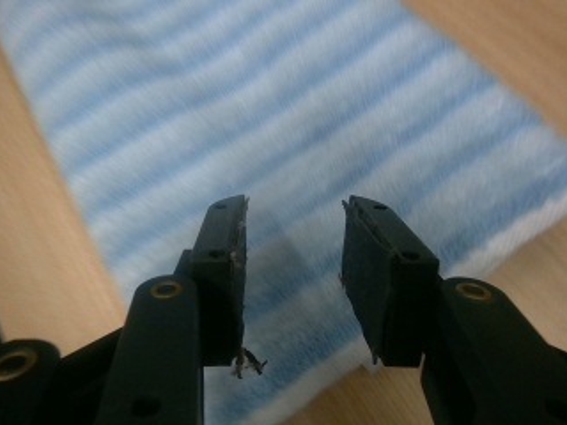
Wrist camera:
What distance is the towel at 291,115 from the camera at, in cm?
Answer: 16cm
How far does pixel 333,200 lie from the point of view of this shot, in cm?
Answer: 14cm
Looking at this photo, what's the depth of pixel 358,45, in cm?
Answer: 17cm
